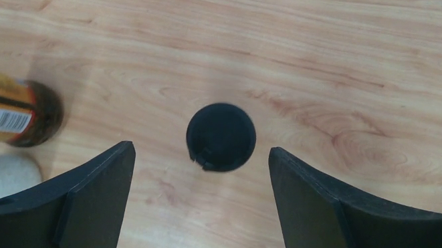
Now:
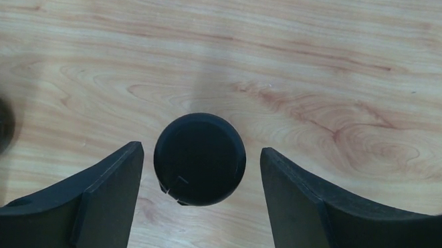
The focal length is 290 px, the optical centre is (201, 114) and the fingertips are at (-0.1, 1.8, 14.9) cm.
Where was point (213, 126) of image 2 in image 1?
[235, 114]
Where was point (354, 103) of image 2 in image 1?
[351, 113]
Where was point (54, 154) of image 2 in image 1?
[94, 141]
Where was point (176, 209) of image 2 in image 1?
[194, 194]
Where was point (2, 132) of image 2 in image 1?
[55, 119]
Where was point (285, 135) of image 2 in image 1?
[290, 136]
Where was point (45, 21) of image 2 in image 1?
[95, 32]
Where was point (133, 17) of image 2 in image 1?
[168, 32]
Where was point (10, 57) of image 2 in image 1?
[64, 59]
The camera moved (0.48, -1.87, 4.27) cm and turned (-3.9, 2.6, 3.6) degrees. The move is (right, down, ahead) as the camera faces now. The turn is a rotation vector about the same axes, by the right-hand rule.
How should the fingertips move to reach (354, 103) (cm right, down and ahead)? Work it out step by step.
Same point in image 1: (351, 113)
Lens distortion: small
With the camera's turn undone = (351, 113) rotated by (3.9, -2.6, -3.6) degrees = (334, 85)
Parallax in x = 334 − 354 = -20 px
Pixels from centre = 334 − 201 = 133 px
Depth = (focal length × move right − pixels from centre × move ahead) ÷ parallax = (290 × 0.48 − 133 × 4.27) ÷ (-20) = (139.2 − 567.91) ÷ (-20) = -428.71 ÷ (-20) = 21.4 cm
Right of the camera = (x − centre x) × depth ÷ focal length = (354 − 201) × 21.4 ÷ 290 = 11.3 cm
Down from the camera = (y − centre y) × depth ÷ focal length = (103 − 114) × 21.4 ÷ 290 = -0.8 cm
Offset = (right, down, depth) − fingertips = (11.3, -0.8, 21.4) − (-0.1, 1.8, 14.9) = (11.4, -2.6, 6.5) cm
Is that point where the fingertips would close? no
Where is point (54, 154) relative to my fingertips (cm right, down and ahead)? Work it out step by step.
Same point in image 1: (94, 141)
Lens distortion: small
With the camera's turn undone = (94, 141) rotated by (3.9, -2.6, -3.6) degrees = (81, 129)
Parallax in x = 81 − 54 = 27 px
Pixels from centre = 81 − 201 = -120 px
Depth = (focal length × move right − pixels from centre × move ahead) ÷ parallax = (290 × 0.48 − (-120) × 4.27) ÷ 27 = (139.2 − (-512.4)) ÷ 27 = 651.6 ÷ 27 = 24.1 cm
Right of the camera ≈ -12.4 cm
Down from the camera ≈ 3.3 cm
Offset = (right, down, depth) − fingertips = (-12.4, 3.3, 24.1) − (-0.1, 1.8, 14.9) = (-12.3, 1.5, 9.2) cm
Is that point where the fingertips would close? no
